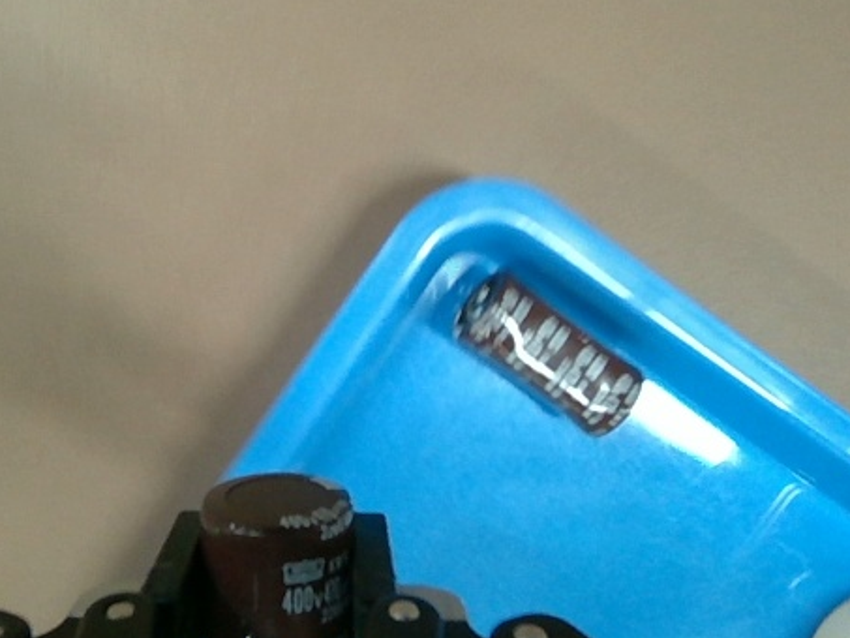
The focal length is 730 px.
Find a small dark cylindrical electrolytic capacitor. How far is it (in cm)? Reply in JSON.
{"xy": [503, 319], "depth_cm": 23.3}
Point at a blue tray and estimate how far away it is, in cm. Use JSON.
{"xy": [697, 535], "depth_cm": 27.7}
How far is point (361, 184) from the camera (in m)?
0.257
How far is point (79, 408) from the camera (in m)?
0.261
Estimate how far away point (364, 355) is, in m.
0.237
